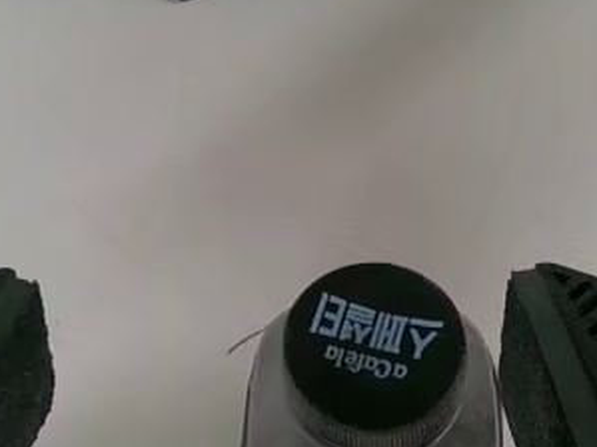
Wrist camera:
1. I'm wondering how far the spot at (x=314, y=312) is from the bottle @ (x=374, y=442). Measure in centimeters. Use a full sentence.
Measured point to point, the bottle @ (x=374, y=442) and the spot at (x=314, y=312) are 2.9 cm apart.
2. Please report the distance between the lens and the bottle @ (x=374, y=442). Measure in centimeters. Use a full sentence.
The z-distance from the camera to the bottle @ (x=374, y=442) is 15.8 cm.
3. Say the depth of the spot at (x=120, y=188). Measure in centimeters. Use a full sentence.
The distance between the lens and the spot at (x=120, y=188) is 39.1 cm.
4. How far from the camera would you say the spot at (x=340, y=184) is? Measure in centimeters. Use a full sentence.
The distance between the camera and the spot at (x=340, y=184) comes out to 38.4 cm.
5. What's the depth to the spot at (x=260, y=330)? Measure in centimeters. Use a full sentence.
The scene depth at the spot at (x=260, y=330) is 34.6 cm.
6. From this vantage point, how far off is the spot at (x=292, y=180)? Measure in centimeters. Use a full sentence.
In camera coordinates, the spot at (x=292, y=180) has a depth of 38.6 cm.
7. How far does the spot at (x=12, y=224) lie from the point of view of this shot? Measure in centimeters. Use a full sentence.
The z-distance from the camera to the spot at (x=12, y=224) is 38.3 cm.
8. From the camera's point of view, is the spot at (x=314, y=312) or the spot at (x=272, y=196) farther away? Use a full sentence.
Between the spot at (x=314, y=312) and the spot at (x=272, y=196), the one that lies farther from the camera is the spot at (x=272, y=196).
